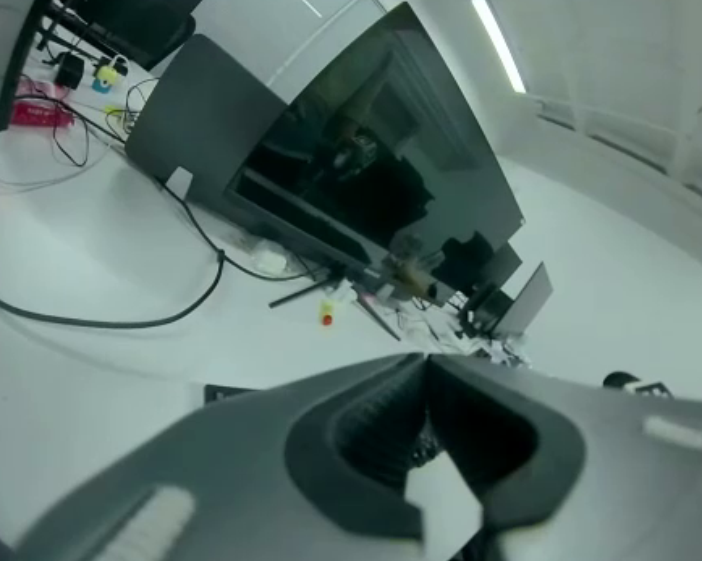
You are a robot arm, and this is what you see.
What depth does the camera see pixel (x=608, y=107) at? A rough figure will do.
131 cm.

Estimate the distance that separates pixel (x=469, y=83) and pixel (x=369, y=144). A rough figure will do.
344 cm.

How far is pixel (x=608, y=107) away from pixel (x=473, y=160)? A rough figure will do.
328 cm.

How much farther away does pixel (x=597, y=324) sit than pixel (x=369, y=144)? A rough figure will do.
131 cm.

Pixel (x=473, y=160) is less than 80 cm from camera, true? (yes/no)
Yes.

what is distance of pixel (x=469, y=83) to the camera
A rough figure will do.
230 cm.

